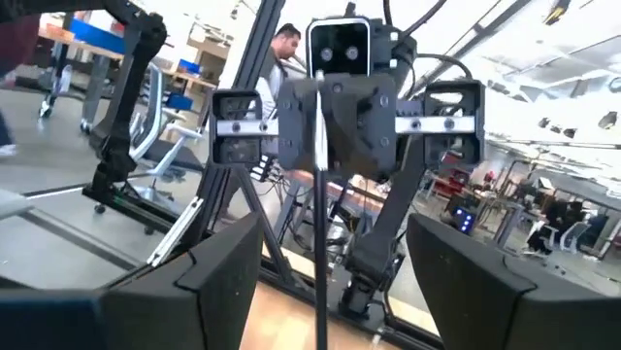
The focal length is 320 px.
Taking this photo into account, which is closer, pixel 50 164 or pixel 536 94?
pixel 50 164

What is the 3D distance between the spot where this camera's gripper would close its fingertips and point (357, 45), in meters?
0.162

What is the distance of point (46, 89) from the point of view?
3.545 meters

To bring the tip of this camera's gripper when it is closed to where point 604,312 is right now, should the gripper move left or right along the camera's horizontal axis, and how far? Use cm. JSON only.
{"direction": "right", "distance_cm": 3.1}

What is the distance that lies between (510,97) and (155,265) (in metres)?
5.435

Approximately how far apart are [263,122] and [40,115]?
4.830 meters

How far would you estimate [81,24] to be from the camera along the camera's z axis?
326.5 cm

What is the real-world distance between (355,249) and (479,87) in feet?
1.463

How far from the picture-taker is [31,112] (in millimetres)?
3762

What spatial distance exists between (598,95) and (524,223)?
2009 millimetres

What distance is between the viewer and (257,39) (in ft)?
1.929

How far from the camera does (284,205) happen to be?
74.55 inches

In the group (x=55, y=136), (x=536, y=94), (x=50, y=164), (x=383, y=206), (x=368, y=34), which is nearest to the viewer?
(x=368, y=34)

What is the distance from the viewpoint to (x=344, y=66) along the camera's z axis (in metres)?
0.232

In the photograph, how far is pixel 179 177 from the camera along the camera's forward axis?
2324 millimetres

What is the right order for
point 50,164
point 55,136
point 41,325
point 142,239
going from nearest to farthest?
1. point 41,325
2. point 142,239
3. point 50,164
4. point 55,136

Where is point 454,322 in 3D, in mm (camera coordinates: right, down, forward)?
(37, 38, 79)

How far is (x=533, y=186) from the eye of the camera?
4819 mm

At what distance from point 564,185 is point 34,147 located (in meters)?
6.606

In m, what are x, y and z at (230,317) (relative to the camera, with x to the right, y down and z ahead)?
(-0.019, 0.035, 0.075)

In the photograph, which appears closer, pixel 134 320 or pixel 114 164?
pixel 134 320

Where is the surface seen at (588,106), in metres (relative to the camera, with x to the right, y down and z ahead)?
(3.860, -0.911, 4.316)

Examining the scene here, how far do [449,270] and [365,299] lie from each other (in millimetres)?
571

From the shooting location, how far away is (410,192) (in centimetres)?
56.1

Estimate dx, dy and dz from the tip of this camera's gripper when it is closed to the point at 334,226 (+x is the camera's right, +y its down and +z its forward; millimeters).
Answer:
(234, 498, 2952)

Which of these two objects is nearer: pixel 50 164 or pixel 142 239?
pixel 142 239

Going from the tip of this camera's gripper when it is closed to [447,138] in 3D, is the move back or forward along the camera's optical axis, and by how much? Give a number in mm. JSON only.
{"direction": "forward", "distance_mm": 100}
